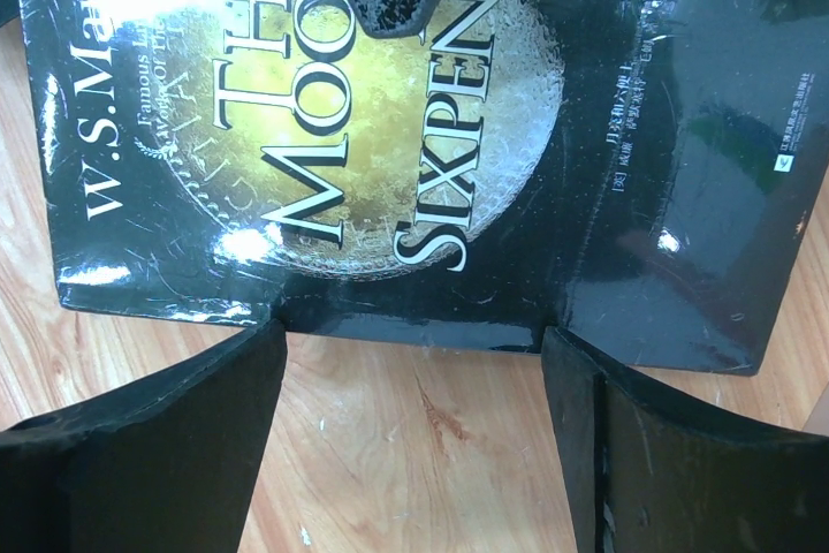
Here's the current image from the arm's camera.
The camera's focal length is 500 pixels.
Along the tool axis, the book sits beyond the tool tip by 21 mm.
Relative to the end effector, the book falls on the right.
